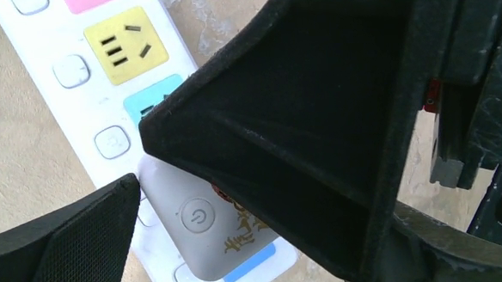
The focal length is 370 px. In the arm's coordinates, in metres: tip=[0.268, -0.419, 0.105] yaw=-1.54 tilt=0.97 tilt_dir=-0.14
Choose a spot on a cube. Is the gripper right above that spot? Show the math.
Cube: at (203, 229)
Spot straight below the gripper: (239, 175)
Gap right in the picture ~ -0.015 m
Gap up in the picture ~ -0.021 m
Picture right, in the arm's axes = (cos(yaw), sin(yaw)) = (cos(-1.54), sin(-1.54)) = (0.031, -1.000)
Picture up, in the arm's axes = (-sin(yaw), cos(yaw)) = (1.000, 0.031)
Move = gap right * picture right + gap up * picture up = -0.015 * (0.031, -1.000) + (-0.021) * (1.000, 0.031) = (-0.021, 0.014) m
Target = tip + move = (0.268, -0.419) + (-0.021, 0.014) = (0.247, -0.405) m
Length of the move = sqrt((-0.021)**2 + 0.014**2) = 0.025 m
Lined up (within 0.02 m)? 0.025 >= 0.02, so no
